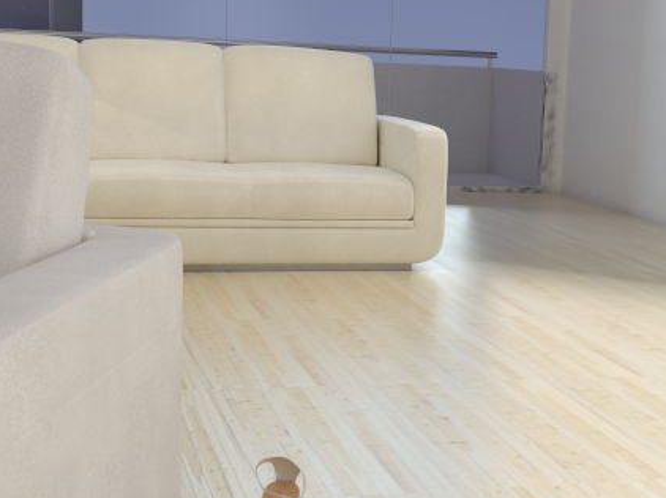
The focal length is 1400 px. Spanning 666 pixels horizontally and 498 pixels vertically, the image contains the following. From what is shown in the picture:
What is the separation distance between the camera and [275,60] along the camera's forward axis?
19.6ft

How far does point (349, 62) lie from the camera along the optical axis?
606 cm

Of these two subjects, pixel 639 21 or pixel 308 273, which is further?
pixel 639 21

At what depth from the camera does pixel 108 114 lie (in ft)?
19.0

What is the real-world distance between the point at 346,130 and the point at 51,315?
178 inches

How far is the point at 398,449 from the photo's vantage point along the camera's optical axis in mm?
3055

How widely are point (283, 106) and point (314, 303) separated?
4.54ft

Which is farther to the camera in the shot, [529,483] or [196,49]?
[196,49]

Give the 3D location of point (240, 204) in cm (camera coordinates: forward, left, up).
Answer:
(537, 34, 17)

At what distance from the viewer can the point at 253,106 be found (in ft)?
19.4

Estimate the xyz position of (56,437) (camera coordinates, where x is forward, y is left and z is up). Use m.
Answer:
(1.54, 0.29, -0.20)

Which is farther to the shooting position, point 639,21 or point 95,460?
point 639,21

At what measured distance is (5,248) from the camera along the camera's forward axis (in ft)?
6.14

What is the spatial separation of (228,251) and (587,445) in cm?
251

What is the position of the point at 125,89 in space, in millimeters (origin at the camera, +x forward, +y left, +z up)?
(5820, 829, 645)

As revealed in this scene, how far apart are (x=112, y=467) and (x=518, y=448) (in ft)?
4.93

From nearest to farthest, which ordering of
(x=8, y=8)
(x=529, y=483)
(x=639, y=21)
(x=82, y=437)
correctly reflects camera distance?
(x=82, y=437) < (x=529, y=483) < (x=639, y=21) < (x=8, y=8)

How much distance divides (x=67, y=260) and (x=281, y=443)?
1351 millimetres

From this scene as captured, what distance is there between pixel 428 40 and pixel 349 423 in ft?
18.6

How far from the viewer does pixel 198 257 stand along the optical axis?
211 inches

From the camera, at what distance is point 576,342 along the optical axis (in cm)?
424

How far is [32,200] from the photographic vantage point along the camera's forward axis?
1.89 meters

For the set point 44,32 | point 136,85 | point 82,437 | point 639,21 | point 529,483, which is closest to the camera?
point 82,437
